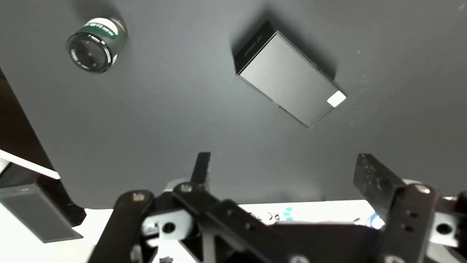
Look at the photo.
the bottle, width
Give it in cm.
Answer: 6.6
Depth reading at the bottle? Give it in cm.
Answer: 38.3
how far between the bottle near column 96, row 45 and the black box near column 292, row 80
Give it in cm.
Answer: 32.3
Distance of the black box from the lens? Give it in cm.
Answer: 49.3
